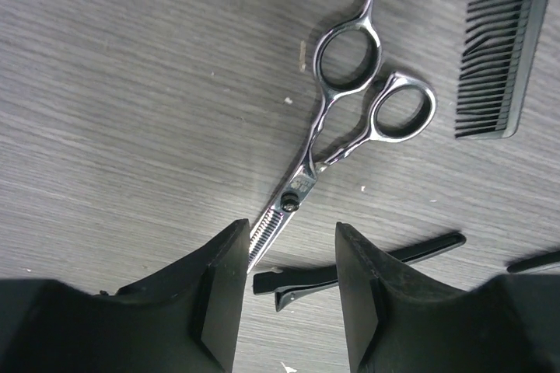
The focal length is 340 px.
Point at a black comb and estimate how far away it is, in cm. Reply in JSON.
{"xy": [496, 70], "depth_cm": 12.5}
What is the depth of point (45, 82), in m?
0.128
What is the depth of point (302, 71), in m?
0.127
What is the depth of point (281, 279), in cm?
19.2
